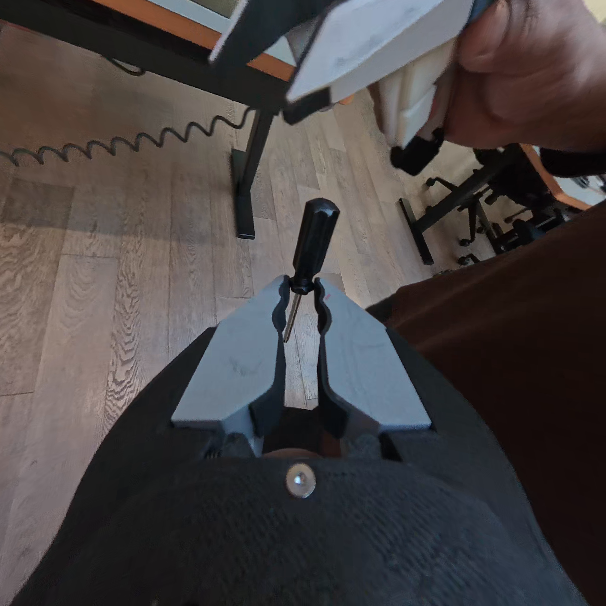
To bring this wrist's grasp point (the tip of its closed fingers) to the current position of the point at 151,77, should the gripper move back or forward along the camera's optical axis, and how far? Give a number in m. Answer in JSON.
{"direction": "forward", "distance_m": 1.209}

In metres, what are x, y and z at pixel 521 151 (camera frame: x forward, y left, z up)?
(1.265, -1.087, 0.756)

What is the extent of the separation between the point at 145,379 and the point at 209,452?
36.82 inches

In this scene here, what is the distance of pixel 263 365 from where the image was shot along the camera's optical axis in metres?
0.079

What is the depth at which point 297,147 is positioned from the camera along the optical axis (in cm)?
165.9

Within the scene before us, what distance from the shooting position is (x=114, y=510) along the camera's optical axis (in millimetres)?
49

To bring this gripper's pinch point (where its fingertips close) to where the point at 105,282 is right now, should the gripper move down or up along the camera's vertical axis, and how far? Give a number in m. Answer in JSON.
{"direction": "up", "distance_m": 0.058}

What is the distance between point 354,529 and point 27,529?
3.319 ft

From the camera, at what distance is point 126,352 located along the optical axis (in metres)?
0.835

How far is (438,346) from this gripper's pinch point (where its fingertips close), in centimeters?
17.6

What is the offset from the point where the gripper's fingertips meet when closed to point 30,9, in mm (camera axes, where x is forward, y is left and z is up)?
(281, 464, 485)

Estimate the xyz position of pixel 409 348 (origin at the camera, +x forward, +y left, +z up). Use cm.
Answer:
(8.6, -3.6, -1.5)

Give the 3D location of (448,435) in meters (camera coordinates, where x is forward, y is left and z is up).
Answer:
(0.061, -0.035, -0.032)

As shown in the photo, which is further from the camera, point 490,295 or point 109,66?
point 109,66

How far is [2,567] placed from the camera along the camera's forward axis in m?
0.575

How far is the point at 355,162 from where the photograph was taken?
6.183 ft

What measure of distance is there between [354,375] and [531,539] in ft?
0.148

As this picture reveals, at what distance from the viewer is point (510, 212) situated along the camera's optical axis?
2.688m

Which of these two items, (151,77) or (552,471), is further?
(151,77)

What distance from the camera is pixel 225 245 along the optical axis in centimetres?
115.0

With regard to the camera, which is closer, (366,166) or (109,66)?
(109,66)

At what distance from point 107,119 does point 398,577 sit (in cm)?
167.4

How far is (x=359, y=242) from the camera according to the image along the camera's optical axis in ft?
5.085

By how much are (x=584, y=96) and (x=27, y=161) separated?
1473 millimetres

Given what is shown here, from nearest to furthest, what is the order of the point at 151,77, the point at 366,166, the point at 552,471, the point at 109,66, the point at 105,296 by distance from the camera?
the point at 552,471, the point at 105,296, the point at 109,66, the point at 151,77, the point at 366,166

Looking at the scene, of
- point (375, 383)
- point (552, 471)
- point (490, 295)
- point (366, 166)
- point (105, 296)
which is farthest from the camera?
point (366, 166)

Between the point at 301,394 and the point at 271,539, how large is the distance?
103.8cm
